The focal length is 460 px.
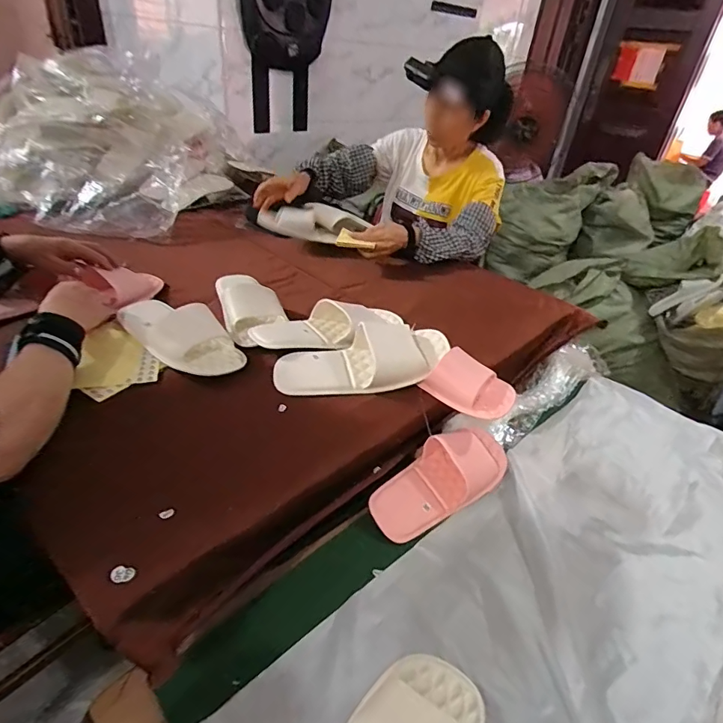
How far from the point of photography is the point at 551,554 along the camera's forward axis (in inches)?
23.30

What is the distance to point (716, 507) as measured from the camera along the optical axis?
0.683m

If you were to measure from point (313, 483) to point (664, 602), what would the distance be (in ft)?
1.472

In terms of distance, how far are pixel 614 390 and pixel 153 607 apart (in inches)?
33.53

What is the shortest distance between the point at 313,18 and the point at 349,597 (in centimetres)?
270.8

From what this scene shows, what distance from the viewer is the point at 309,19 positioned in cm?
231.9

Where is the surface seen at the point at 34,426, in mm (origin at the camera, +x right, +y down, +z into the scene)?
(-376, 74, 527)

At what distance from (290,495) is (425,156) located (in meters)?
1.067

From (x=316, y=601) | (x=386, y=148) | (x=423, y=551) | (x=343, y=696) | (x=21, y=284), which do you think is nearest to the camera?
(x=343, y=696)

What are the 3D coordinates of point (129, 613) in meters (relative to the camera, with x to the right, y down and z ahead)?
(-0.206, 0.223, 0.407)

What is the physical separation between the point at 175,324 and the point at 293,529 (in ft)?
1.156

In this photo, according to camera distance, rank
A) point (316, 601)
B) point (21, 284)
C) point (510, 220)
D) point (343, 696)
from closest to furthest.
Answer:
point (343, 696) → point (316, 601) → point (21, 284) → point (510, 220)

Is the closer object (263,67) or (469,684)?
(469,684)

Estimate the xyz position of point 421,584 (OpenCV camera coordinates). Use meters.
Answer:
(0.073, 0.269, 0.554)

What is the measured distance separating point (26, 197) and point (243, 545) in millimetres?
1207

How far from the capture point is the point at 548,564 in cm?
58.1

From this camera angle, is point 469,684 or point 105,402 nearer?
point 469,684

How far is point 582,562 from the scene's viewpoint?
586 millimetres

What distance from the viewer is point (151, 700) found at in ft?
1.431

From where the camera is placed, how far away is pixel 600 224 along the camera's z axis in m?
2.287

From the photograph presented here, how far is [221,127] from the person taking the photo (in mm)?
1342

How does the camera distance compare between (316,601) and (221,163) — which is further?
(221,163)

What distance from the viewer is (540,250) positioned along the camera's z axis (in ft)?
8.030
